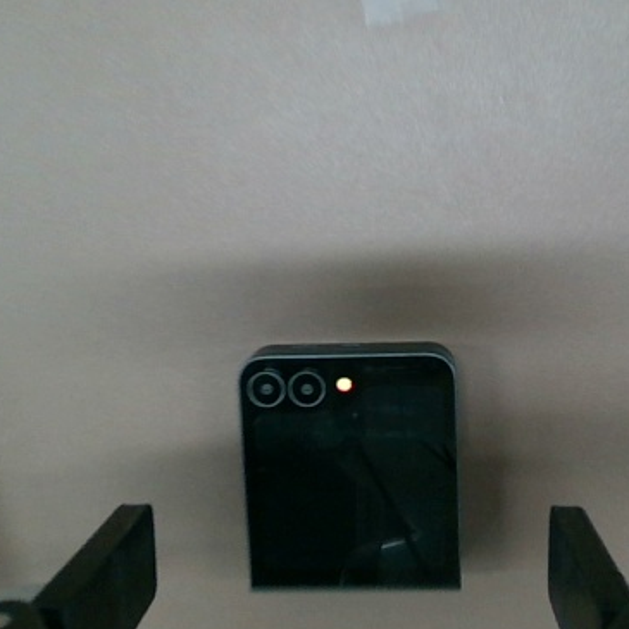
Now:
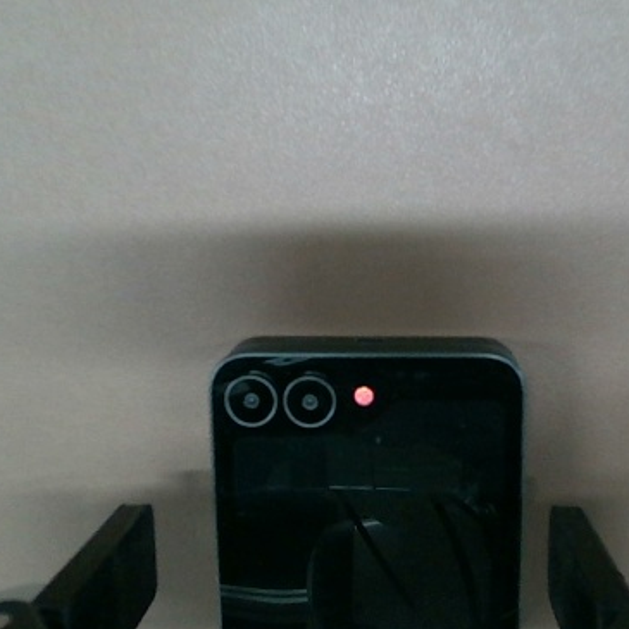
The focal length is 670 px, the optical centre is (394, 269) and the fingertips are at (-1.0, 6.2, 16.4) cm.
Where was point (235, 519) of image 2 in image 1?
[257, 473]
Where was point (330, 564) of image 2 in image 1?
[327, 504]
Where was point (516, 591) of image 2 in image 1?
[456, 523]
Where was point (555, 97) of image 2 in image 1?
[474, 172]
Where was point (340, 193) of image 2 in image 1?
[326, 241]
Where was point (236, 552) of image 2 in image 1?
[259, 497]
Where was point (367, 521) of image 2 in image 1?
[350, 467]
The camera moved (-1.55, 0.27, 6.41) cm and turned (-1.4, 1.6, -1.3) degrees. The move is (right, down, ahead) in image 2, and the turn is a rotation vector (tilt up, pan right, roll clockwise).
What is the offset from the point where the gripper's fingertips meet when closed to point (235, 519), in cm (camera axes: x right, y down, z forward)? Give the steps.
Match in image 1: (257, 473)
Lens distortion: small
With the camera's turn undone = (257, 473) rotated by (1.4, -1.6, 1.3) degrees = (234, 453)
Parallax in y = 453 − 519 = -66 px
Pixels from centre = 453 − 269 = 184 px
Depth = (focal length × move down − pixels from centre × move ahead) / parallax = (670 × 0.27 − 184 × 6.41) / (-66) = (180.9 − 1179.44) / (-66) = -998.54 / (-66) = 15.1 cm
Right of the camera = (x − centre x) × depth / focal length = (235 − 394) × 15.1 / 670 = -3.6 cm
Down from the camera = (y − centre y) × depth / focal length = (519 − 269) × 15.1 / 670 = 5.6 cm
From the fingertips = (right, down, depth) − fingertips = (-3.6, 5.6, 15.1) − (-1.0, 6.2, 16.4) = (-2.6, -0.6, -1.3) cm
Between the fingers? maybe
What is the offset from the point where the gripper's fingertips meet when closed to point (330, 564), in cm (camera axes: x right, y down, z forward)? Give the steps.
Match in image 1: (327, 504)
Lens distortion: small
With the camera's turn undone = (327, 504) rotated by (1.4, -1.6, 1.3) degrees = (304, 485)
Parallax in y = 485 − 564 = -79 px
Pixels from centre = 485 − 269 = 216 px
Depth = (focal length × move down − pixels from centre × move ahead) / parallax = (670 × 0.27 − 216 × 6.41) / (-79) = (180.9 − 1384.56) / (-79) = -1203.66 / (-79) = 15.2 cm
Right of the camera = (x − centre x) × depth / focal length = (330 − 394) × 15.2 / 670 = -1.5 cm
Down from the camera = (y − centre y) × depth / focal length = (564 − 269) × 15.2 / 670 = 6.7 cm
From the fingertips = (right, down, depth) − fingertips = (-1.5, 6.7, 15.2) − (-1.0, 6.2, 16.4) = (-0.5, 0.5, -1.2) cm
Between the fingers? yes
